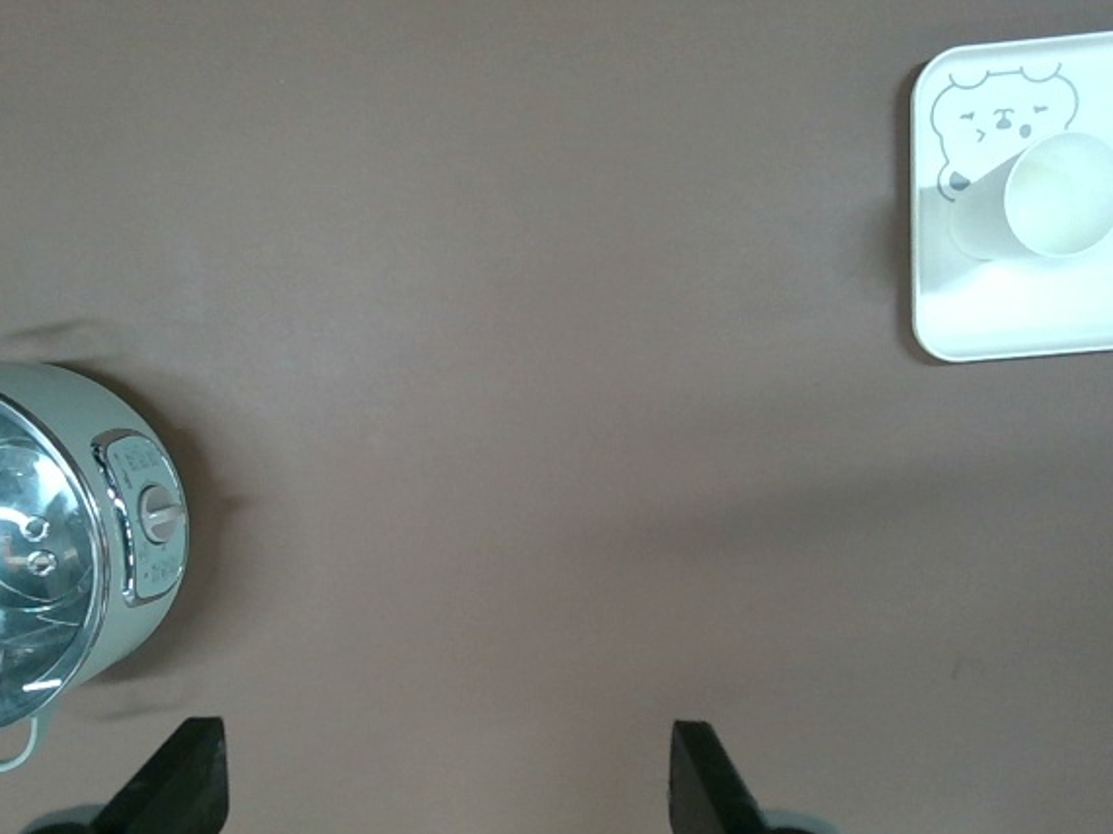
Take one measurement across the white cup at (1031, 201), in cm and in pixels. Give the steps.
True size ≈ 7.2 cm
Edges: (1031, 145), (1031, 256)
Size in pixels = 256 - 145 = 111 px
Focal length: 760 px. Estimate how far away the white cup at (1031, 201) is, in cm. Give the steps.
Distance = focal length · true size / size in pixels = 760 · 7.2 / 111 = 49.3 cm
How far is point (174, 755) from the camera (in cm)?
13.5
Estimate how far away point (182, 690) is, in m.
0.62
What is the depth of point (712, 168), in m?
0.56
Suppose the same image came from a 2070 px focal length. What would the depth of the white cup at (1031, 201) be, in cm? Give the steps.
Distance = focal length · true size / size in pixels = 2070 · 7.2 / 111 = 134.3 cm
